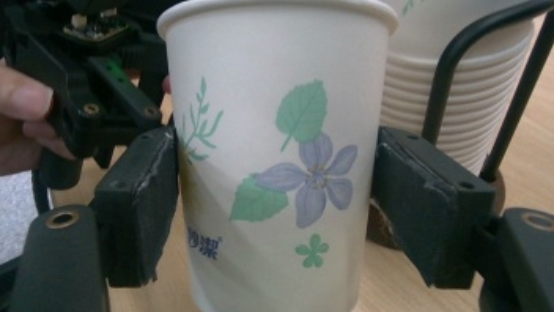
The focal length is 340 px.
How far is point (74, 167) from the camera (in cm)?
20.7
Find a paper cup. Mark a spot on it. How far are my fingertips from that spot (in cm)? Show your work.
Where the fingertips would meet: at (273, 150), depth: about 11.2 cm
Paper cup: at (277, 49), depth: about 7.0 cm
Forward = object depth - fingertip depth = 7.0 - 11.2 = -4.2 cm
Right of the fingertips: about -0.2 cm
Down from the fingertips: about -2.3 cm
Total distance = sqrt(forward^2 + right^2 + down^2) = sqrt((-4.2)^2 + (-0.2)^2 + (-2.3)^2) = 4.8 cm
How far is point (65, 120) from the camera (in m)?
0.132
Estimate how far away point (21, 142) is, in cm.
19.6
